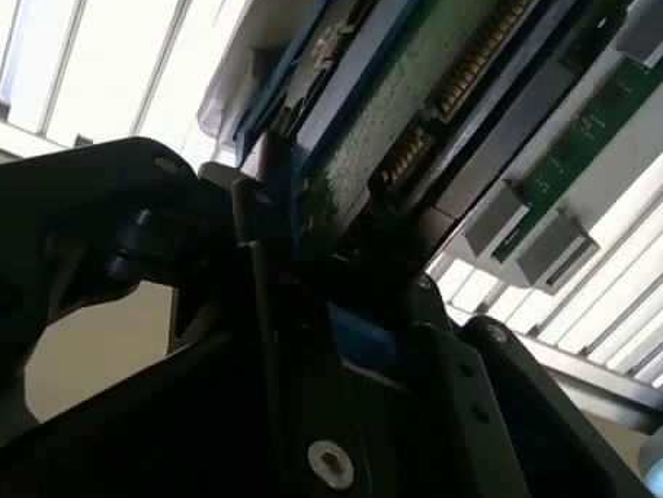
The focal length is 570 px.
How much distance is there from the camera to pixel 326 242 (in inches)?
4.45

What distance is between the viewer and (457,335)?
117 millimetres

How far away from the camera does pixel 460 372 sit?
92 mm

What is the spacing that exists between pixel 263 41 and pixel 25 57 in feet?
0.353

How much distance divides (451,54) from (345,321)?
49 millimetres

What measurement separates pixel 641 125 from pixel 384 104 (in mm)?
219

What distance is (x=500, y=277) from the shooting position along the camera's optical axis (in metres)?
0.326

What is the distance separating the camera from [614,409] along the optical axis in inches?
15.88

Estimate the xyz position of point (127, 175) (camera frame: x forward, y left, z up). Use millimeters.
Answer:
(93, 34, 12)

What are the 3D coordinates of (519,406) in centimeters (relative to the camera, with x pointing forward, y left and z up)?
(10.4, -3.3, -2.7)

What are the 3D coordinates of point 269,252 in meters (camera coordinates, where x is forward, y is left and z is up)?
(0.096, 0.010, -0.001)

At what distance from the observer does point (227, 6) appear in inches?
9.38

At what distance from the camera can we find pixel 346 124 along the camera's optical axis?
122 millimetres

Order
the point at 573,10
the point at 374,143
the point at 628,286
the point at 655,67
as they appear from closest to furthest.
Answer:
1. the point at 573,10
2. the point at 374,143
3. the point at 655,67
4. the point at 628,286

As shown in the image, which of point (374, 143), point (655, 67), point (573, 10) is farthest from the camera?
point (655, 67)

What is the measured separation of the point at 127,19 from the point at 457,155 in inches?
7.63

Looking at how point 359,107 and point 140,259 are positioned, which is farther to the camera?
point 359,107

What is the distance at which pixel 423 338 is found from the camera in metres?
0.101

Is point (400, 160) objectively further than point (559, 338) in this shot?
No

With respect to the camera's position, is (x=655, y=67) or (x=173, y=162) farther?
(x=655, y=67)

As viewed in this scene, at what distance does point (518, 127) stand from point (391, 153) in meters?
0.022

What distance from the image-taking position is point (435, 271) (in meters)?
0.325

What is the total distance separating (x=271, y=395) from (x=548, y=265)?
0.257 m
